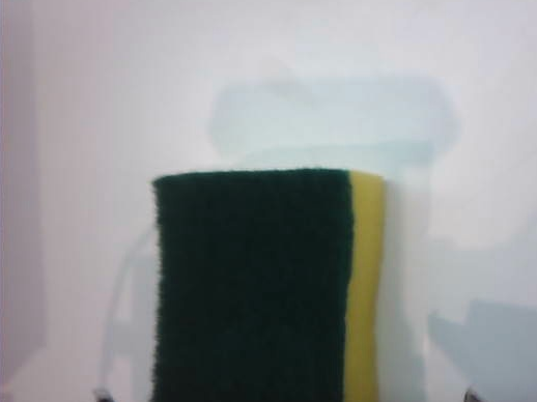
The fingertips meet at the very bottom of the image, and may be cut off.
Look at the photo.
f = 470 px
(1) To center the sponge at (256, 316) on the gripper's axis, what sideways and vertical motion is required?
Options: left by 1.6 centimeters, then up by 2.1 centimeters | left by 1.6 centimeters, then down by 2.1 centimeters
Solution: left by 1.6 centimeters, then down by 2.1 centimeters
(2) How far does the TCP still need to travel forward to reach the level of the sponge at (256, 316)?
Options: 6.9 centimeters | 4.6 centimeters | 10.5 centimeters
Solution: 4.6 centimeters
